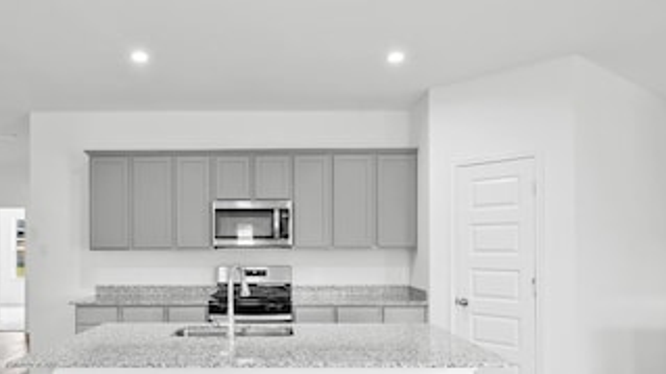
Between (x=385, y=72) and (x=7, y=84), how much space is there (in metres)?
3.08

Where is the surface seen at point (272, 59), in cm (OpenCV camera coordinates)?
(-46, -90, 424)

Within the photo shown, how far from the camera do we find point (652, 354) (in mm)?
4154

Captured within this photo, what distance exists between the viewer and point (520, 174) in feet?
14.7

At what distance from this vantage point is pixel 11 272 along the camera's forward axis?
10385mm

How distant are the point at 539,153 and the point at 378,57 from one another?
1368mm

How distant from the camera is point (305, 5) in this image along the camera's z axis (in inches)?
133

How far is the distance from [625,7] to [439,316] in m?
2.55

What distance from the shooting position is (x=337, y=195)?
5427 millimetres

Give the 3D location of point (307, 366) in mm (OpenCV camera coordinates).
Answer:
(-112, 767, 2379)

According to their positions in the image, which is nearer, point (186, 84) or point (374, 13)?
point (374, 13)

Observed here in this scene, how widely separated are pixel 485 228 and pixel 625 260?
971 mm

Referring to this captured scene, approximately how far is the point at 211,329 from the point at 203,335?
0.51ft

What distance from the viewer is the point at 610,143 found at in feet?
14.1

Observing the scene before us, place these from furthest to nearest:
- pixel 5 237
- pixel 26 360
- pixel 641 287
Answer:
pixel 5 237 > pixel 641 287 > pixel 26 360

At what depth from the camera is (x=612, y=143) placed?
431cm

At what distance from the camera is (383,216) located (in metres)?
5.44

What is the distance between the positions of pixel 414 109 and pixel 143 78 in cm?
250

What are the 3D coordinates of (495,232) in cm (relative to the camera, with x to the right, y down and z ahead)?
(124, 37, 455)

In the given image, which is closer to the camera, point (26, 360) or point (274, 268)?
point (26, 360)

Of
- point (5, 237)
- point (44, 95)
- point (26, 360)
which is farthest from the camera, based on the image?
point (5, 237)

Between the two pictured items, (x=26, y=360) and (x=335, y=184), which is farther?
(x=335, y=184)

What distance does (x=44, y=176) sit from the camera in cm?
546
